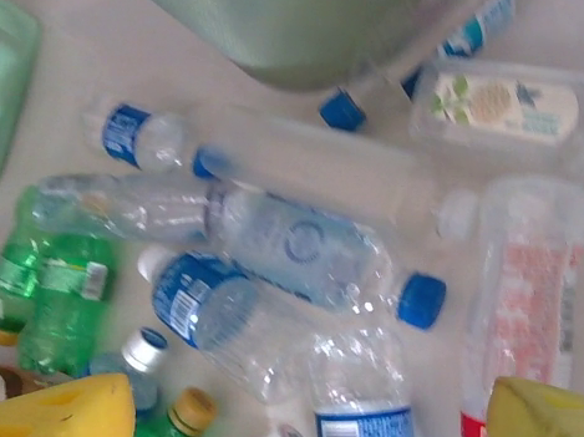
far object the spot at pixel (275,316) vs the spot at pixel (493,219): spot at pixel (275,316)
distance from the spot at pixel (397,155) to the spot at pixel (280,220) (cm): 9
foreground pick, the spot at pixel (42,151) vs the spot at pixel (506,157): spot at pixel (506,157)
